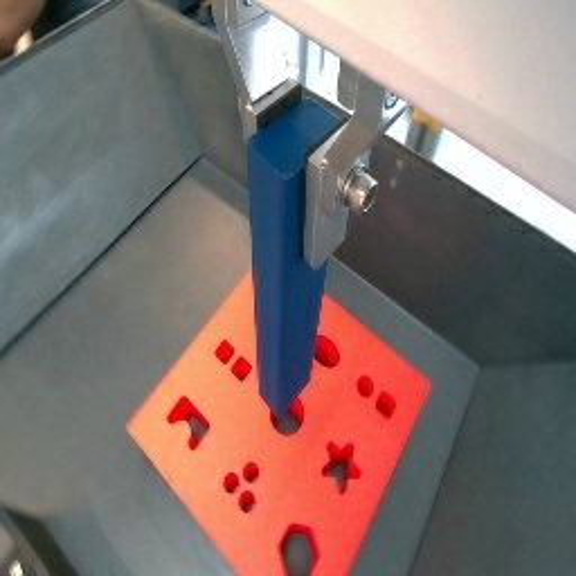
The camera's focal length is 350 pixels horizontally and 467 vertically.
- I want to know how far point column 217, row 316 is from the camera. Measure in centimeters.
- 41.3 cm.
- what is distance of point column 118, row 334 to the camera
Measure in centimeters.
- 45.7 cm.
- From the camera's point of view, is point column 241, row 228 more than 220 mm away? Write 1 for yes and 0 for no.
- 1
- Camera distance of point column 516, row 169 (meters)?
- 0.067 m.
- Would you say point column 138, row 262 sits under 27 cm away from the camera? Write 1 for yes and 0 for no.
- 0
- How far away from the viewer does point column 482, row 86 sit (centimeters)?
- 6.4 cm.
